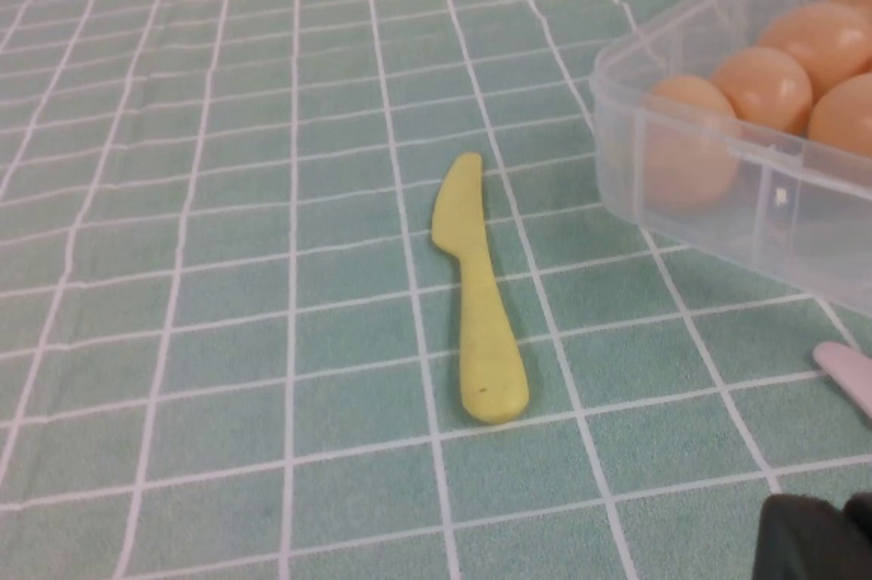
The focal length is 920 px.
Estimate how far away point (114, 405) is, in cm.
33.2
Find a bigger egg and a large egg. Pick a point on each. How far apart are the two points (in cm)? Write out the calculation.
Bigger egg: at (689, 165), depth ≈ 32.2 cm
Large egg: at (763, 82), depth ≈ 34.1 cm
Offset in the image plane ≈ 4.6 cm
Depth offset = 34.1 - 32.2 = 1.9 cm
Total distance = sqrt(offset in the image plane^2 + depth offset^2) = sqrt(4.6^2 + 1.9^2) = 5.0 cm
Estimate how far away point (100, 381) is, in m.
0.34
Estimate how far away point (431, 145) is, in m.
0.45
